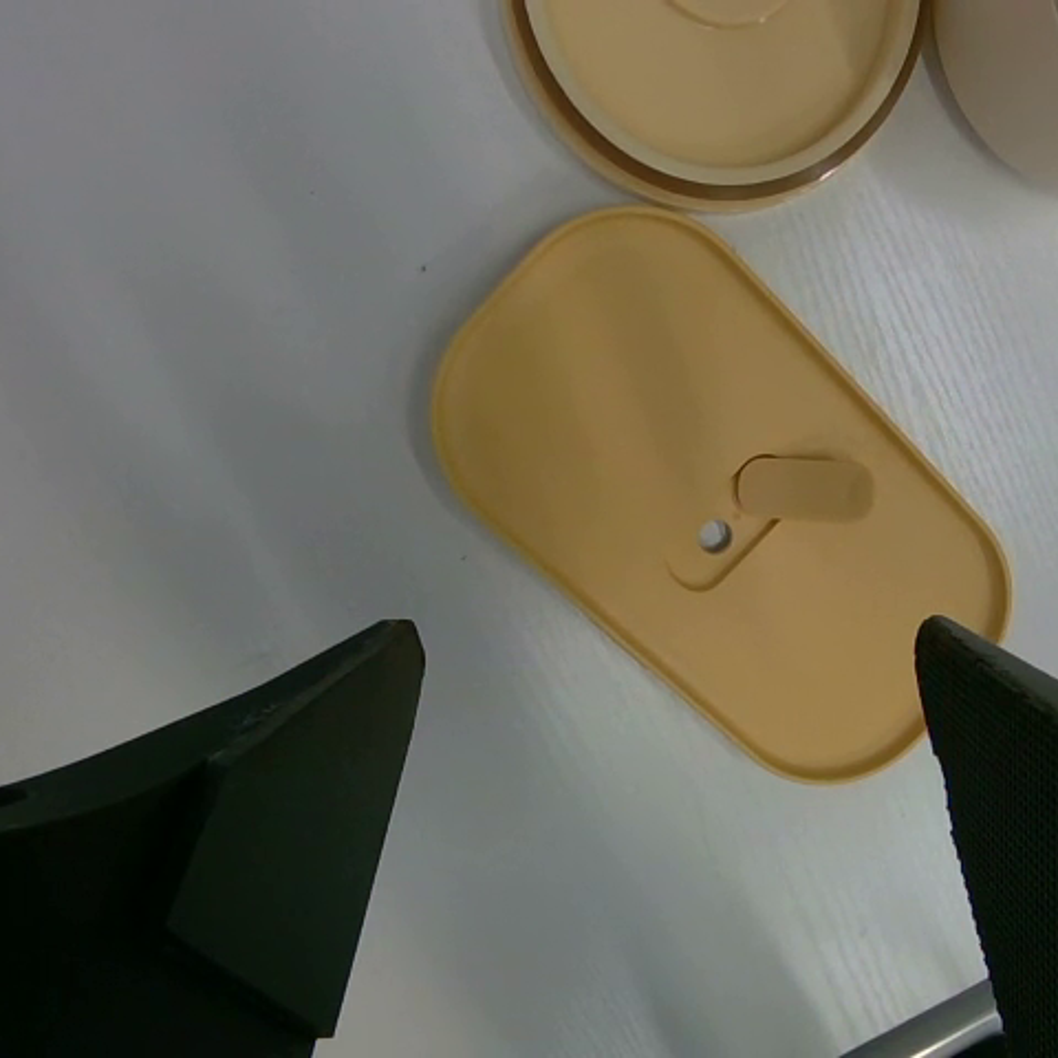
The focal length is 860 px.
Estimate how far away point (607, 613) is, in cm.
25.7
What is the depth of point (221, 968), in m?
0.086
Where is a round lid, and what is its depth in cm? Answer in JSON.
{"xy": [710, 104], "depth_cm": 23.0}
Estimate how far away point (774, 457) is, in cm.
25.4
